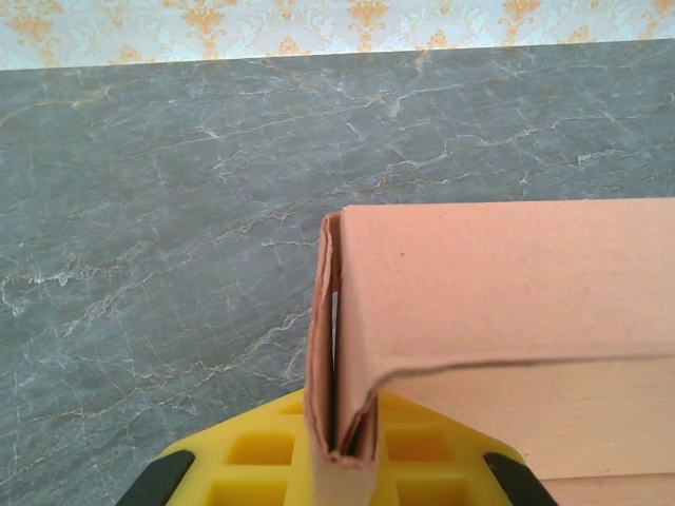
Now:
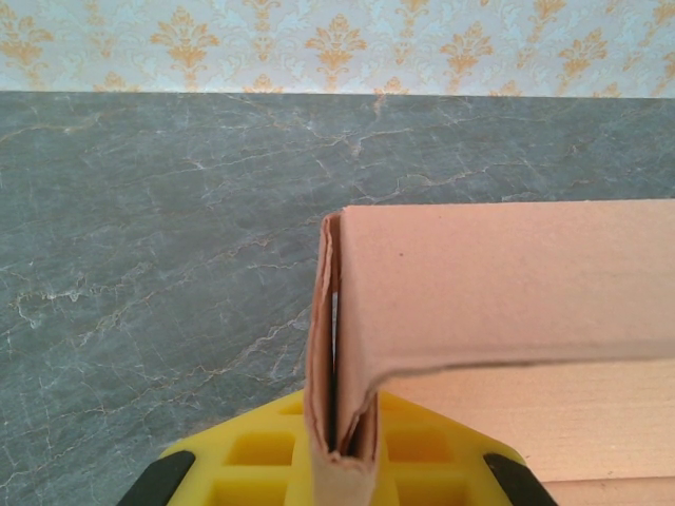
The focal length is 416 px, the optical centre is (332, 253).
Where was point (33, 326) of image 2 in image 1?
[15, 313]
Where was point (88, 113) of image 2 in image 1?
[98, 86]
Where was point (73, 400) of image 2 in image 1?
[49, 400]
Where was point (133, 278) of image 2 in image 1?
[130, 259]
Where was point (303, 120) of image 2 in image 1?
[332, 82]
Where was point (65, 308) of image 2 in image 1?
[52, 293]
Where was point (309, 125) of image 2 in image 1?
[339, 87]
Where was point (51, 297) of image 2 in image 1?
[38, 281]
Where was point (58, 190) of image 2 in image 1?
[59, 166]
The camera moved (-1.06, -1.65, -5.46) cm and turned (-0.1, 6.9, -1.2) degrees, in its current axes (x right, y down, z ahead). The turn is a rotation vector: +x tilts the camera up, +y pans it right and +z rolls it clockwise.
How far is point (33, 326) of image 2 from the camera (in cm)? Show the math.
Match in image 1: (15, 313)
Lens distortion: small
Without the rotation = (15, 313) rotated by (0.1, -6.9, 1.2) degrees = (-74, 311)
Parallax in x = -74 - 33 = -107 px
Pixels from centre = -74 - 332 = -406 px
Depth = (focal length * move right - pixels from centre * move ahead) / parallax = (416 * (-1.06) - (-406) * (-5.46)) / (-107) = (-440.96 - 2216.76) / (-107) = -2657.72 / (-107) = 24.8 cm
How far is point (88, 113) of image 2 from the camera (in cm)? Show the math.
Match in image 1: (98, 86)
Lens distortion: small
Without the rotation = (98, 86) rotated by (0.1, -6.9, 1.2) degrees = (31, 66)
Parallax in x = 31 - 88 = -57 px
Pixels from centre = 31 - 332 = -301 px
Depth = (focal length * move right - pixels from centre * move ahead) / parallax = (416 * (-1.06) - (-301) * (-5.46)) / (-57) = (-440.96 - 1643.46) / (-57) = -2084.42 / (-57) = 36.6 cm
